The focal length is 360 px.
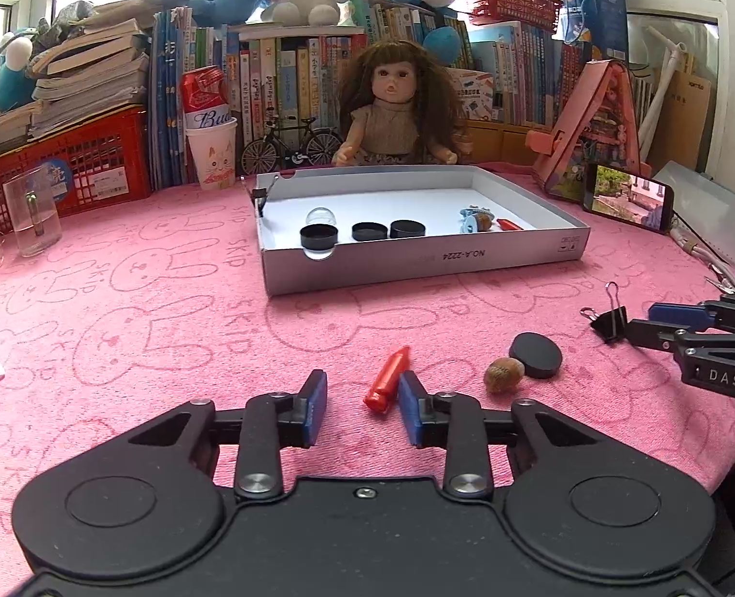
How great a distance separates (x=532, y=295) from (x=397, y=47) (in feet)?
1.273

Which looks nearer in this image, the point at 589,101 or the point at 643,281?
the point at 643,281

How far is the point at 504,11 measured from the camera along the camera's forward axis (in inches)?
20.36

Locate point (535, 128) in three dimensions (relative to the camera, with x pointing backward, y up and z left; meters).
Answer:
(-0.652, 0.365, -0.363)

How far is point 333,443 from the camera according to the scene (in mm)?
150

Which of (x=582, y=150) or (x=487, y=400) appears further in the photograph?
(x=582, y=150)

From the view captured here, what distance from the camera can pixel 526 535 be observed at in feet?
0.144

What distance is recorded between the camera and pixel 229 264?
0.281 metres

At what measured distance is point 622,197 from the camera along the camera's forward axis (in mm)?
433

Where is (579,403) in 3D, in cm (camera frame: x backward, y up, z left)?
(-16.8, -5.9, -11.7)

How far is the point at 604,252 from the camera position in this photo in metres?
0.338

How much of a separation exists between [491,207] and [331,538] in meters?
0.435

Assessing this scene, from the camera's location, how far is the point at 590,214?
44.9 centimetres

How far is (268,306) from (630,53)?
99.4cm

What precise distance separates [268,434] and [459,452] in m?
0.044

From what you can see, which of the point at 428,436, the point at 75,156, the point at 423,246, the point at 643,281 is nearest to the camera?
the point at 428,436

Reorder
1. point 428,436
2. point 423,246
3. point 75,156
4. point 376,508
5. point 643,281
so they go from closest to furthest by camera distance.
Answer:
point 376,508, point 428,436, point 423,246, point 643,281, point 75,156

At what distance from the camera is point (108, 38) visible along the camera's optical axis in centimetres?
31.3

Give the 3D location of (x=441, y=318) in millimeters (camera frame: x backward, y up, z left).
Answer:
(-229, -13, -47)

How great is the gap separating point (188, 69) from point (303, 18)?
0.703 feet

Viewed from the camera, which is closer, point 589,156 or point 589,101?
point 589,101

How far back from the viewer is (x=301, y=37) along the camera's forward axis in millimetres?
472

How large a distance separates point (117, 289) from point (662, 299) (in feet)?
1.611
